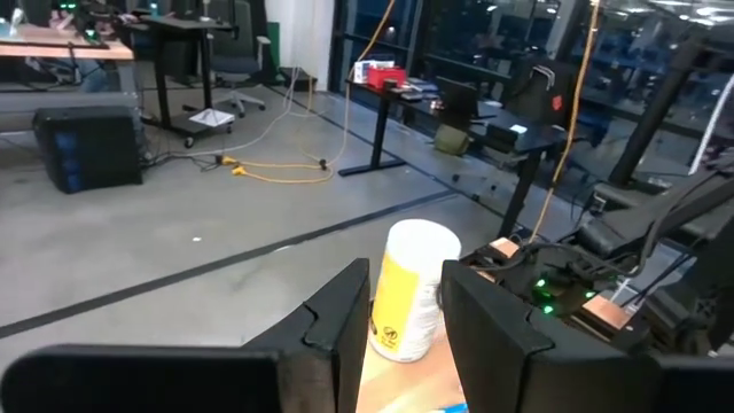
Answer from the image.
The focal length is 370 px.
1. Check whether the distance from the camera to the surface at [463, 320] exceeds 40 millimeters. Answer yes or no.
Yes
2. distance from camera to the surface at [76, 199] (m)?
Approximately 2.28 meters
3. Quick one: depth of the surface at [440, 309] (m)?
Approximately 0.57 meters
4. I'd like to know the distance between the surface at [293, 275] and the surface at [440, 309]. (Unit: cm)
Approximately 154 centimeters
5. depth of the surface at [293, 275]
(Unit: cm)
Approximately 200 centimeters
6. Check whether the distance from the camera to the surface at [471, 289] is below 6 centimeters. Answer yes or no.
No
